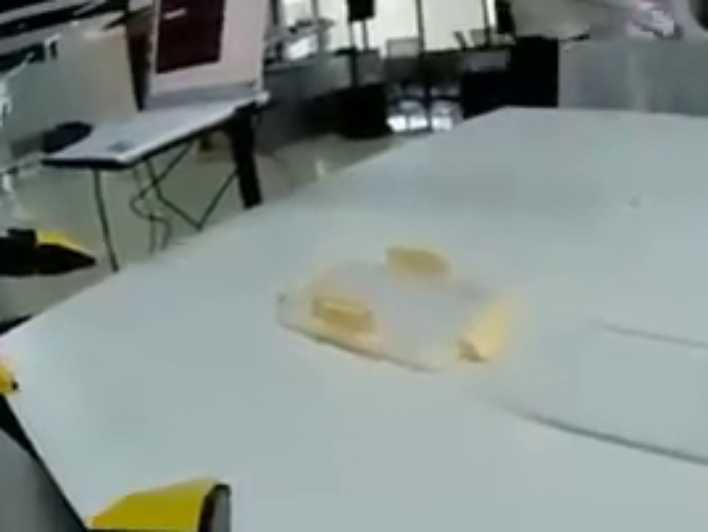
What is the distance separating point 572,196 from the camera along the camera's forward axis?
24.75 inches

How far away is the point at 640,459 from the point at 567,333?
13.2 centimetres

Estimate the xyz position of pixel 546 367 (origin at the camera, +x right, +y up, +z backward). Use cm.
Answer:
(12.1, -6.6, -33.8)

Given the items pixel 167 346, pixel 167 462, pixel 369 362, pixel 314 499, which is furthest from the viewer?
pixel 167 346

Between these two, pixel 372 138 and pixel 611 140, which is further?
pixel 372 138

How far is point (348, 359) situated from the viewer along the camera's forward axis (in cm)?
39.2

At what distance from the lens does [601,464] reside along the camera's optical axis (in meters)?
0.250

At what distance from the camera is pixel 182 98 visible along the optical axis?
0.892 meters

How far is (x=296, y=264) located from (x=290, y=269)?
0.63 inches

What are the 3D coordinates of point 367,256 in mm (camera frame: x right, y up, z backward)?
(13, 9, -558)

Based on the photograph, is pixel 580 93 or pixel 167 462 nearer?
pixel 167 462

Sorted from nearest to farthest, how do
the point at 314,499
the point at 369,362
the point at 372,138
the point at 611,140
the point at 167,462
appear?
the point at 314,499 < the point at 167,462 < the point at 369,362 < the point at 611,140 < the point at 372,138

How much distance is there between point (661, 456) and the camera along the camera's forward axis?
242 millimetres

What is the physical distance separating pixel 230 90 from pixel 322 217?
10.81 inches

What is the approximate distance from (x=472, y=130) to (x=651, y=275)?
2.416ft

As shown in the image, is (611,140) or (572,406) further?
(611,140)

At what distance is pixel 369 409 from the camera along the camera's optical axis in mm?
336

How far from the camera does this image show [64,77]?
5123 millimetres

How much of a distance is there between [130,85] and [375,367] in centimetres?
614.4

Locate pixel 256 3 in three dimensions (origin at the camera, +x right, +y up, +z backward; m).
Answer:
(-0.160, 0.380, -0.757)

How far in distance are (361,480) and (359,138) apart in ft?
15.983

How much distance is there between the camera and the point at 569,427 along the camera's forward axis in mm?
282

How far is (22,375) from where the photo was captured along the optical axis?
1.491 feet
